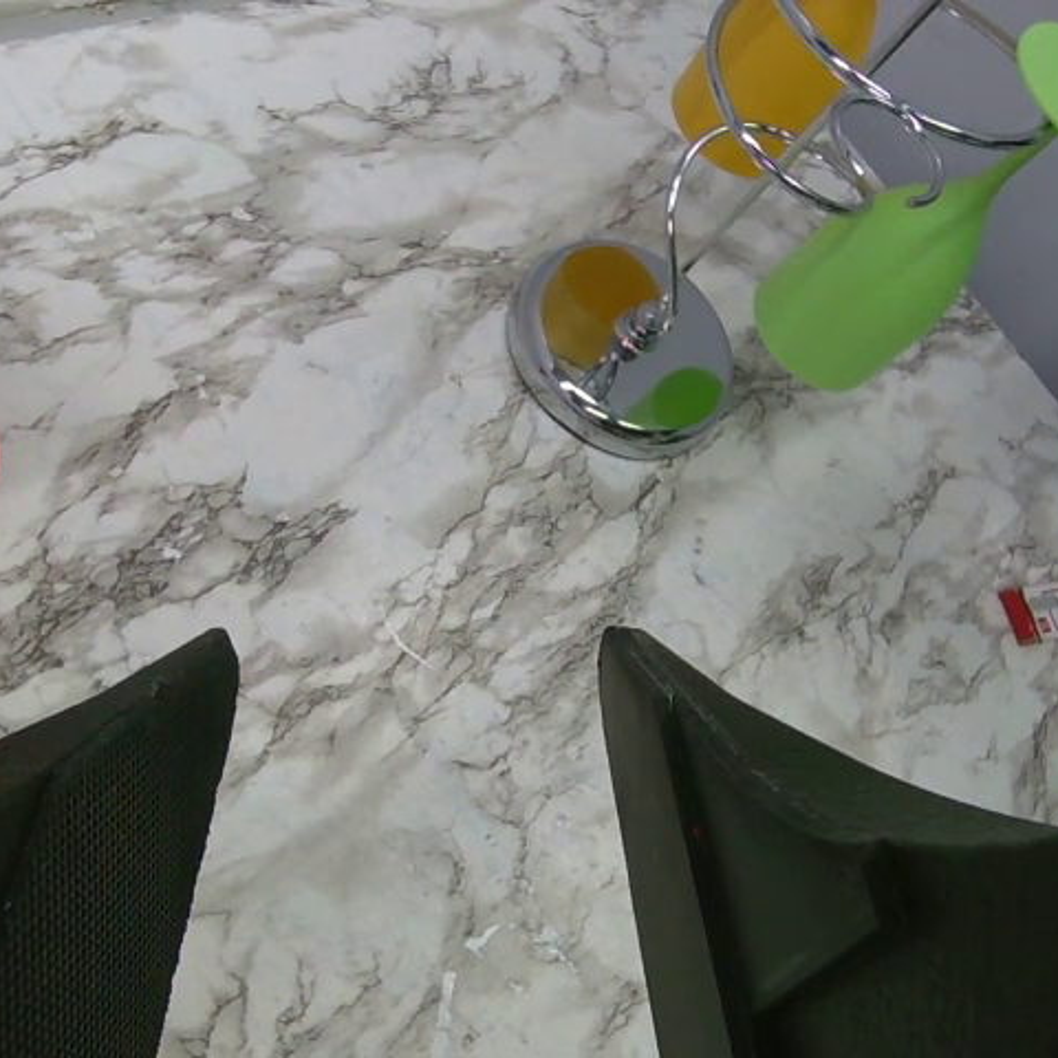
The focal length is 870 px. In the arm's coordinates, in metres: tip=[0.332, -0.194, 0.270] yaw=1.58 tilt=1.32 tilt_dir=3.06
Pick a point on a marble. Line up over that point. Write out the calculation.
Marble: pixel (243, 230)
Where the gripper would land: (251, 822)
Offset right in the image ≈ -0.034 m
Offset up in the image ≈ 0.310 m
Image right, in the arm's axes = (cos(yaw), sin(yaw)) = (cos(1.58), sin(1.58)) = (-0.009, 1.000)
Image up, in the arm's axes = (-sin(yaw), cos(yaw)) = (-1.000, -0.009)
Move = offset right × image right + offset up × image up = -0.034 × (-0.009, 1.000) + 0.310 × (-1.000, -0.009) = (-0.310, -0.037) m
Target = tip + move = (0.332, -0.194) + (-0.310, -0.037) = (0.022, -0.231) m
Length of the move = √((-0.310)² + (-0.037)²) = 0.312 m
Lined up before the move (within 0.02 m)? 0.312 ≥ 0.02, so no
